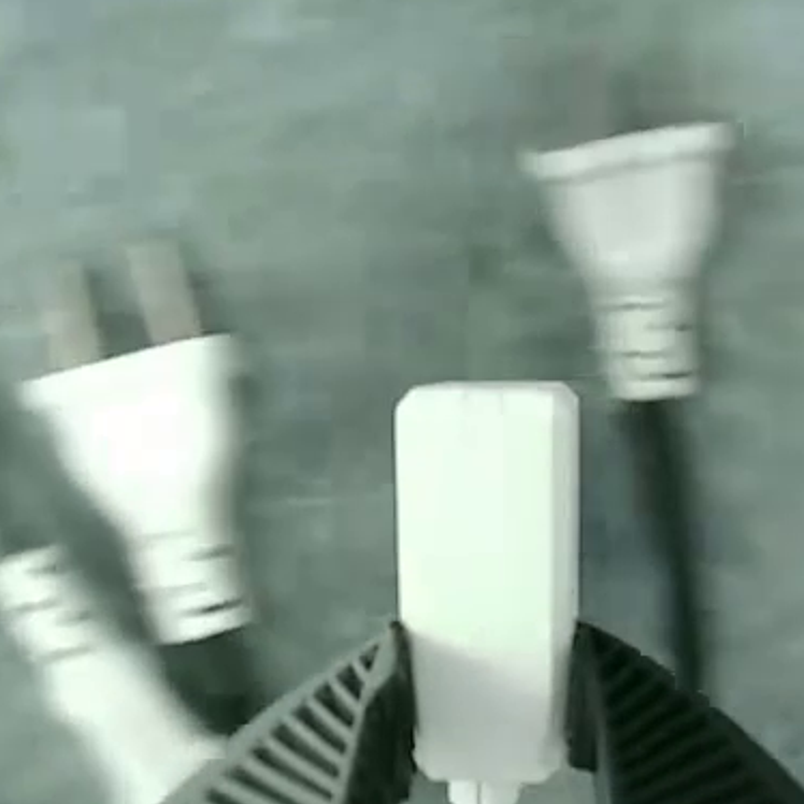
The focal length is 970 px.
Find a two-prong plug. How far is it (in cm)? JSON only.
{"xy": [142, 486], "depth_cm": 13.0}
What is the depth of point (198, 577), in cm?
13.2
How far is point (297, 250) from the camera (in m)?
0.127
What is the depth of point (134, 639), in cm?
13.3
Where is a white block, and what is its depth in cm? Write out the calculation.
Position in the image: (484, 551)
Edge pixels: (398, 601), (579, 601)
Span in pixels = 579 - 398 = 181 px
True span ~ 2.2 cm
Depth = focal length * true span / span in pixels = 970 * 2.2 / 181 = 11.8 cm
